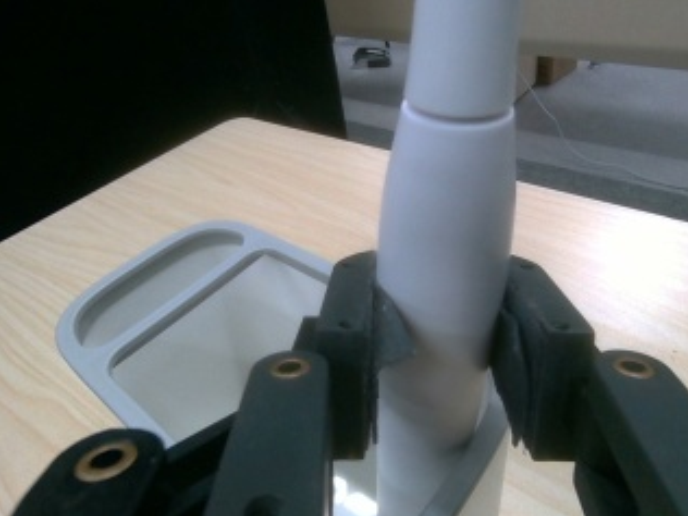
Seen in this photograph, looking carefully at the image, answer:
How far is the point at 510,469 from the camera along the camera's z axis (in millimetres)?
210

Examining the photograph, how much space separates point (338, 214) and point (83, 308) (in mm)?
237

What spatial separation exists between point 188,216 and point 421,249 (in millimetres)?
374

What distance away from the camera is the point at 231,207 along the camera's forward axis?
1.384 feet

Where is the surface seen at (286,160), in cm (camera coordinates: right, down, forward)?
(-5.5, -9.6, 47.2)

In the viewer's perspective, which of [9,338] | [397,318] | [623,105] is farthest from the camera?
[623,105]

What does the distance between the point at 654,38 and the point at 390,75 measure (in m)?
1.290

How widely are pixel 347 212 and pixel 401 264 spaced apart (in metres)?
0.306

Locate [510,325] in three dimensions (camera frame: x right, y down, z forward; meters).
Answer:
(0.030, 0.012, 0.083)

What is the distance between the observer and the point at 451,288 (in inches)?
3.22

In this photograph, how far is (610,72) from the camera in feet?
6.514

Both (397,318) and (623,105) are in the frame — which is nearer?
(397,318)

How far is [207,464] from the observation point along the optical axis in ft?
0.224

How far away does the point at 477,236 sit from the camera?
0.078 metres

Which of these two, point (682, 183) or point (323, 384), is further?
point (682, 183)

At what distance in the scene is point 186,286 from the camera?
192mm

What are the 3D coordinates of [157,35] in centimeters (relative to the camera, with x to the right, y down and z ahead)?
(-37.9, -45.6, 100.8)

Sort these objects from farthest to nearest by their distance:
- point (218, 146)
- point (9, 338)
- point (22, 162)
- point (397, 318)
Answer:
point (22, 162)
point (218, 146)
point (9, 338)
point (397, 318)

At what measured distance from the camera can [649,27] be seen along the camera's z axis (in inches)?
47.35

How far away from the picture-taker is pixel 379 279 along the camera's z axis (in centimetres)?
9.2

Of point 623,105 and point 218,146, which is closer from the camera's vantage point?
point 218,146

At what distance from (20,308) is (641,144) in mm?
1793

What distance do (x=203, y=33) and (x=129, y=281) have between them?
3.583ft
